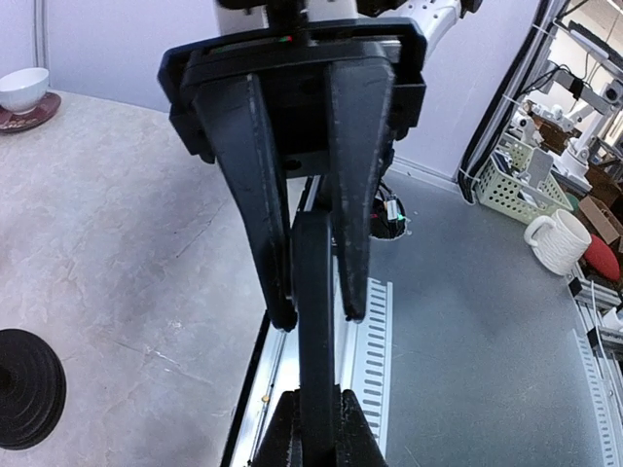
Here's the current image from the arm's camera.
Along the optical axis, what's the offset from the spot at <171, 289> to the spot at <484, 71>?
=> 190 mm
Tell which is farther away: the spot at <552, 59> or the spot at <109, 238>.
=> The spot at <552, 59>
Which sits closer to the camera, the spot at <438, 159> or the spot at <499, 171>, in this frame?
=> The spot at <499, 171>
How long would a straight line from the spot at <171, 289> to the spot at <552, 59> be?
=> 692 mm
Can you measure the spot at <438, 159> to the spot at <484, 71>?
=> 200 mm
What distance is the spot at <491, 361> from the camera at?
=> 356 mm
